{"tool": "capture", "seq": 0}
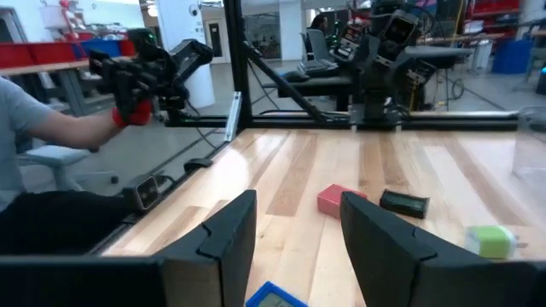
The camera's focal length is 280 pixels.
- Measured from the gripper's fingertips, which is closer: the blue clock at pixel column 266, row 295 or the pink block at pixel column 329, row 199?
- The blue clock
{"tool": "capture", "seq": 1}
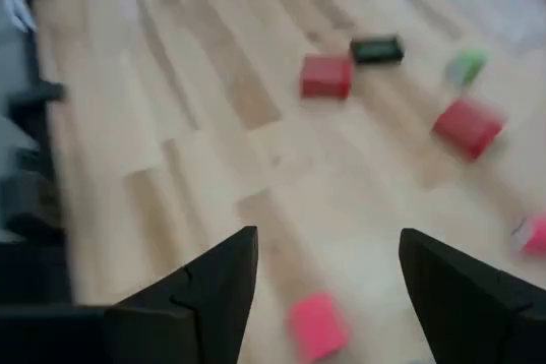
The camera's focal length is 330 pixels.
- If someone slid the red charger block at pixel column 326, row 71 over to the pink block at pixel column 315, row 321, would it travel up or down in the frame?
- Down
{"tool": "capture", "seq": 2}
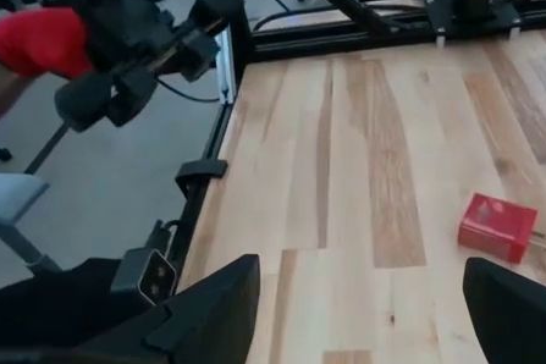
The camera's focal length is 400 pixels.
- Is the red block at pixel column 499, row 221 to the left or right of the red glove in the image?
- Right
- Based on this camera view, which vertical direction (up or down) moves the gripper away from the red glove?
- Down
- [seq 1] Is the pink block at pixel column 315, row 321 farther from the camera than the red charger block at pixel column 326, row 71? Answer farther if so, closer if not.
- Closer
